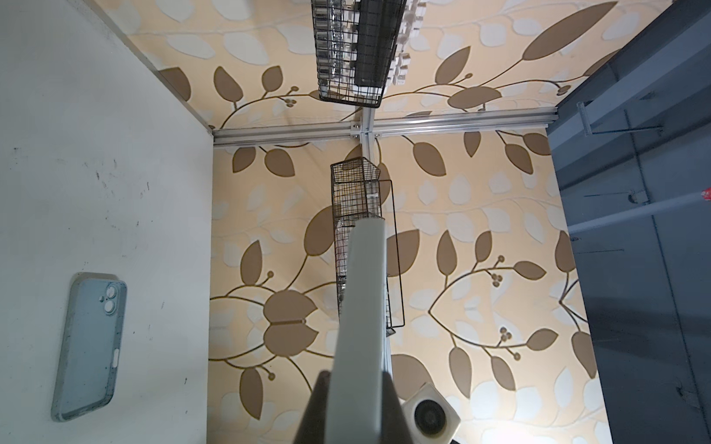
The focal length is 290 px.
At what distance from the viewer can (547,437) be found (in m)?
0.68

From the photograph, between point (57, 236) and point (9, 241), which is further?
point (57, 236)

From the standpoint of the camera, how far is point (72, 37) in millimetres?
369

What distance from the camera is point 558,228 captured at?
0.79 m

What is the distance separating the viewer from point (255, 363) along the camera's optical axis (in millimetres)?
709

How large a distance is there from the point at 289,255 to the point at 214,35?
1.552ft

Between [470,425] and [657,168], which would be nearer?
[470,425]

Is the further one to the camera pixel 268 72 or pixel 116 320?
pixel 268 72

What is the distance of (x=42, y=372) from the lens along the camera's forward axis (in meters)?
0.30

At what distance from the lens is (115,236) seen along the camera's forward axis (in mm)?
414

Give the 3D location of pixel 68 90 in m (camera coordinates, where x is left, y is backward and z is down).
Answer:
(0.358, -0.357, -0.153)

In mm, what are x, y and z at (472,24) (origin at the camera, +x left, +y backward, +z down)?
(-211, -527, -335)

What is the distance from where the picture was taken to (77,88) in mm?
371

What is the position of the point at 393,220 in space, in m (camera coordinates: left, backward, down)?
(-0.101, -0.777, -0.005)

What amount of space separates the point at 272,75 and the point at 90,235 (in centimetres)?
42.1

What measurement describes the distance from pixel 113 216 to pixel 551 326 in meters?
0.94

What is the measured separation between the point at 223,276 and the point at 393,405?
0.76m

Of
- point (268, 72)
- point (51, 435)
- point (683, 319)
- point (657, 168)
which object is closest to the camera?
point (51, 435)

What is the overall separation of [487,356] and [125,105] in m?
0.88

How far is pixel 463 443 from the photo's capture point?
0.67 metres

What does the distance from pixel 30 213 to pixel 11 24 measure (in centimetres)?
18.5

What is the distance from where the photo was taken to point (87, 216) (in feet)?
1.22

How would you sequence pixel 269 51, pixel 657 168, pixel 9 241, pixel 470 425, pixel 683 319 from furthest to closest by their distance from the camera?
pixel 657 168
pixel 683 319
pixel 470 425
pixel 269 51
pixel 9 241
